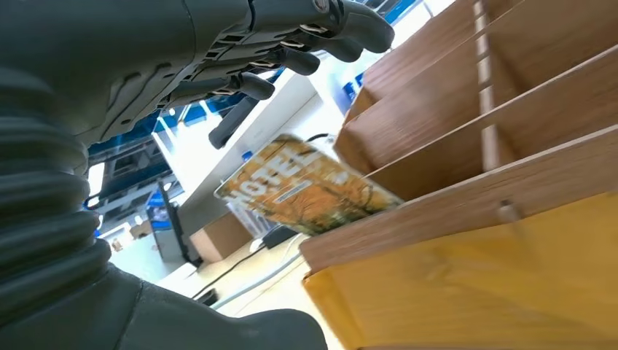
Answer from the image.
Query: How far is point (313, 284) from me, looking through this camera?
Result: Roughly 14.5 centimeters.
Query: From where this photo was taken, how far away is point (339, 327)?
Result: Roughly 14.7 centimeters.
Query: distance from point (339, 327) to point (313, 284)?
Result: Roughly 2.4 centimeters.
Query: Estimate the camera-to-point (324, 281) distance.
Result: Roughly 14.4 centimeters.
